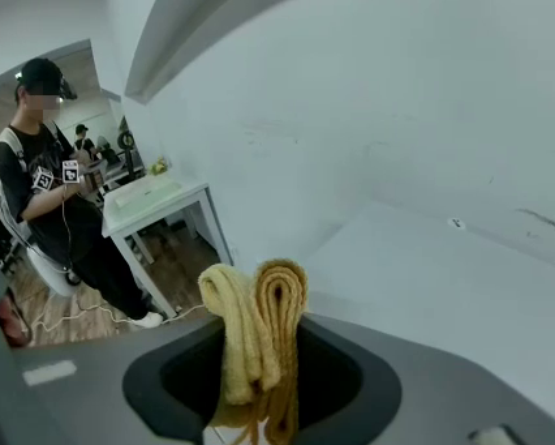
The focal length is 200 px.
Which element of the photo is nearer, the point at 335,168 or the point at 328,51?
the point at 328,51

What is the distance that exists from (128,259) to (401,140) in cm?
121.2

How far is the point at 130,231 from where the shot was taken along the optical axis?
33.46 inches

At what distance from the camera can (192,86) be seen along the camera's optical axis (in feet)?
2.276

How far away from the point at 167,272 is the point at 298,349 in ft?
6.091

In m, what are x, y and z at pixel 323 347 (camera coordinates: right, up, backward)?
(0.020, -0.053, -0.075)

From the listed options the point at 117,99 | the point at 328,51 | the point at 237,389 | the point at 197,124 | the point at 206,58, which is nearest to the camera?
the point at 237,389

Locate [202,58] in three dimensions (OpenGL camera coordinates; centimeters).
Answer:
(-26.0, 58.5, -54.7)

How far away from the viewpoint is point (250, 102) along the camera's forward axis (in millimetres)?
499

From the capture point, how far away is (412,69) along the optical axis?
0.214 metres

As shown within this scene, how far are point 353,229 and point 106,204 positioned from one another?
1.521 m

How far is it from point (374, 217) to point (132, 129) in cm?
221.7

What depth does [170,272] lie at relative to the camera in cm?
160.6

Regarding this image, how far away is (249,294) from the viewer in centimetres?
8.2

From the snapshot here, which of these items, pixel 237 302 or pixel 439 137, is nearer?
pixel 237 302

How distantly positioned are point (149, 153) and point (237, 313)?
214.1cm

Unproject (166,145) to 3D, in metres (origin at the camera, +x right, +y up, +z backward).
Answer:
(-0.918, 0.637, -1.425)

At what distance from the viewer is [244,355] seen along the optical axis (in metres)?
0.080

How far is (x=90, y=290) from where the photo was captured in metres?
1.466

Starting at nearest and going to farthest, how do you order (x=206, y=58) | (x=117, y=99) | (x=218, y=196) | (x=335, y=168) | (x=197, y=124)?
1. (x=335, y=168)
2. (x=206, y=58)
3. (x=197, y=124)
4. (x=218, y=196)
5. (x=117, y=99)

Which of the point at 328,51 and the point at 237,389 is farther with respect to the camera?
the point at 328,51

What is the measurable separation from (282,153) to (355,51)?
0.299m

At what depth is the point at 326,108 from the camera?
35.6cm
